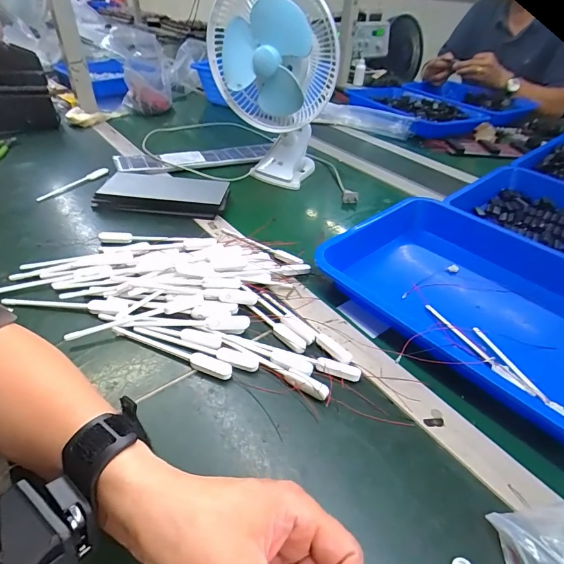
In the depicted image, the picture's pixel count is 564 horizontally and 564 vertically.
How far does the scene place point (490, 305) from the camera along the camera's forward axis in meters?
0.464

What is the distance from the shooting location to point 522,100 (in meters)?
1.114

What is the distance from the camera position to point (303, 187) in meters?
0.736

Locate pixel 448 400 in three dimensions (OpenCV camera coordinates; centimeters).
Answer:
(16.6, 11.8, 36.8)

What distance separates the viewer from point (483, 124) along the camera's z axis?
0.958 metres

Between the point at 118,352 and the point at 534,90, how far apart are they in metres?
1.358

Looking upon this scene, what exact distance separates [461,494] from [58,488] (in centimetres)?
29.1

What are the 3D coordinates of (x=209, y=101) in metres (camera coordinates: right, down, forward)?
(-0.226, -0.564, 1.155)

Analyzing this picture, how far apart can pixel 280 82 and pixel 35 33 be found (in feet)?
4.323

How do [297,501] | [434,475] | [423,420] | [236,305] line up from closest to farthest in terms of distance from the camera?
[297,501], [434,475], [423,420], [236,305]

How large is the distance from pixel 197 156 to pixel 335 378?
1.854ft

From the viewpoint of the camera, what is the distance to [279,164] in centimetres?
70.4

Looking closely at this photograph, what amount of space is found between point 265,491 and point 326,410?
0.154m

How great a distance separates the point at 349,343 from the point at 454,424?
126 mm

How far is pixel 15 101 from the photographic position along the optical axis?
80.4 centimetres

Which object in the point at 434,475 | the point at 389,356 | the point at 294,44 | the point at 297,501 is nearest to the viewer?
the point at 297,501

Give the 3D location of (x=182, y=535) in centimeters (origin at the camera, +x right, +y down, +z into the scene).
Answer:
(-4.7, 12.0, 17.5)

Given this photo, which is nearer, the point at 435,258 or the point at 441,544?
the point at 441,544

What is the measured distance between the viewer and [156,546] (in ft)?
0.576

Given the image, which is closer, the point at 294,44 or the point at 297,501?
the point at 297,501

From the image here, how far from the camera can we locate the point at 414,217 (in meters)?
0.587

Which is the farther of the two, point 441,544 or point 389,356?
point 389,356

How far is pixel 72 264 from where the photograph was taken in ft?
1.533
